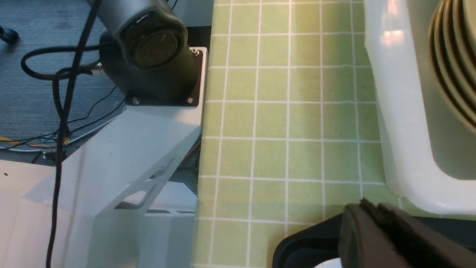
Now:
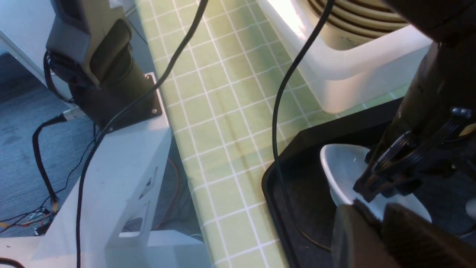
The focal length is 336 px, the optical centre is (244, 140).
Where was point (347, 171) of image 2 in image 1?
out of view
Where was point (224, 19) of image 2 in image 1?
[314, 10]
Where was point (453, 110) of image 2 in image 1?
moved
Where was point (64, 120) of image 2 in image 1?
[91, 73]
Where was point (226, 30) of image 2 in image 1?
[311, 27]
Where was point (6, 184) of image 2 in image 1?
[46, 69]
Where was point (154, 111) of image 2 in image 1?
[189, 100]
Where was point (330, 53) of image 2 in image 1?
[433, 175]
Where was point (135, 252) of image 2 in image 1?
[127, 222]
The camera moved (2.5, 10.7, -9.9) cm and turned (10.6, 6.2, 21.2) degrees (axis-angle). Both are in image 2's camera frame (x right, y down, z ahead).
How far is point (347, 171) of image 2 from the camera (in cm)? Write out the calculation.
Match in image 1: out of view, so can't triangulate
Estimated depth ≈ 34.9 cm
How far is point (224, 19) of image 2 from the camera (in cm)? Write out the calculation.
Match in image 1: (314, 10)
Lens distortion: small
Corrected for the turn = (314, 10) rotated by (-10.6, -6.2, -21.2) degrees = (237, 68)
Disparity in y = 68 − 19 = 49 px
Pixels from centre = 68 − 140 = -72 px
Depth = (focal length × move down − pixels from centre × move ahead) ÷ disparity = (336 × 10.7 − (-72) × (-9.9)) ÷ 49 = (3595.2 − 712.8) ÷ 49 = 2882.4 ÷ 49 = 58.8 cm
